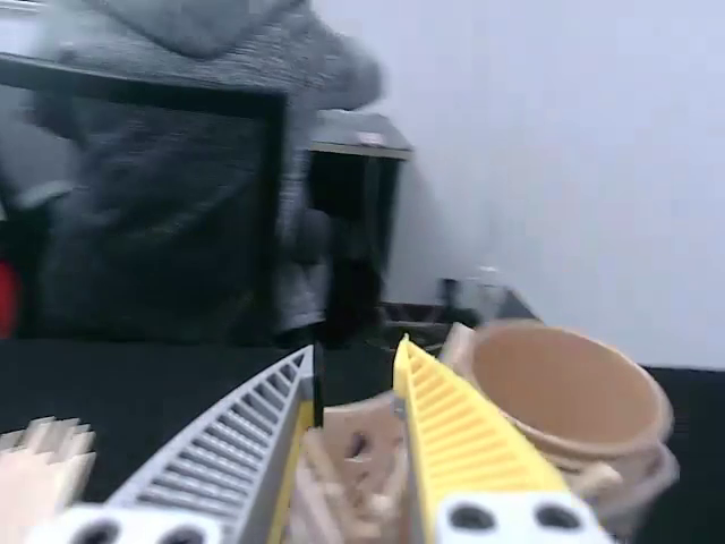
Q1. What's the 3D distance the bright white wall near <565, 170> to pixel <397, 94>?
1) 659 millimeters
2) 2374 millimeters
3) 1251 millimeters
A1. 1

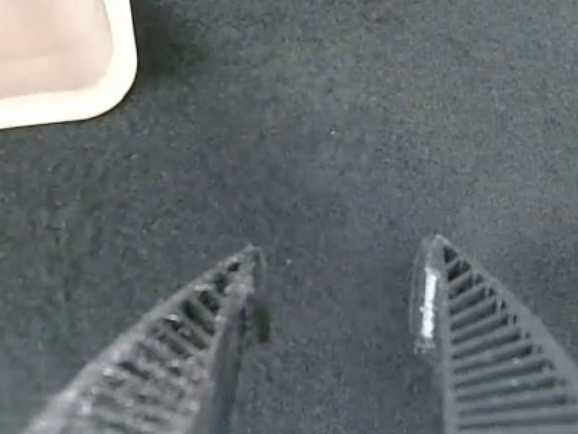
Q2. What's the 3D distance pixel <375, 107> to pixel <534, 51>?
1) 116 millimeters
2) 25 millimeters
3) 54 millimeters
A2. 3

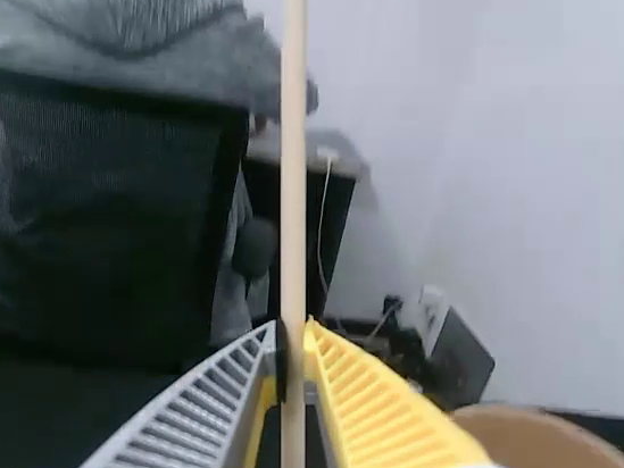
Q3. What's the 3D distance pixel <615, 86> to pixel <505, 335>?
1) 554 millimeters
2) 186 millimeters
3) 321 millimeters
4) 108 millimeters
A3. 1

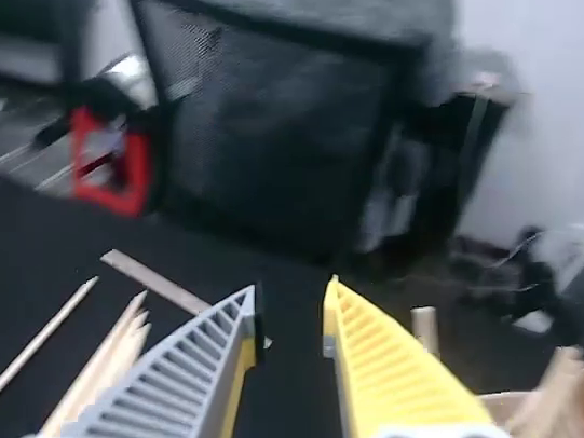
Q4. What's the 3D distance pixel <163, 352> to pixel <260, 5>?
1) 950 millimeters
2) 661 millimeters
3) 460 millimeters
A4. 2

